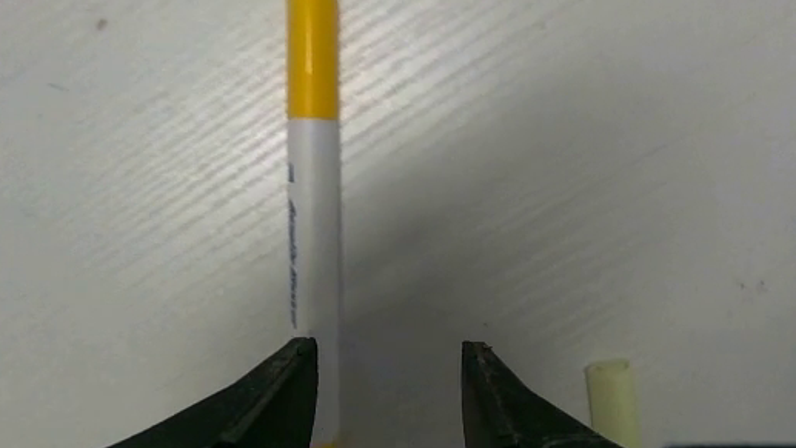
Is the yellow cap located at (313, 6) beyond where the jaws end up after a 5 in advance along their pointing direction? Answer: no
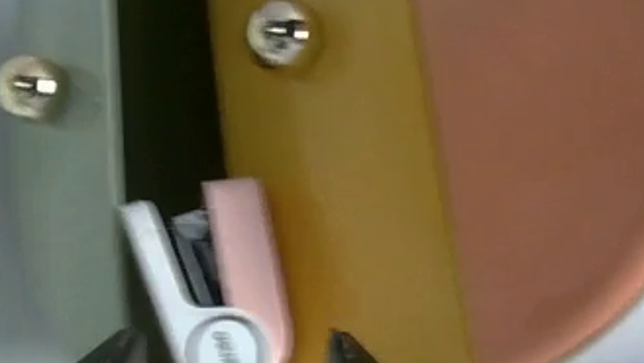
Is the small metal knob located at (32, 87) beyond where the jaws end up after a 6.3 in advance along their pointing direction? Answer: no
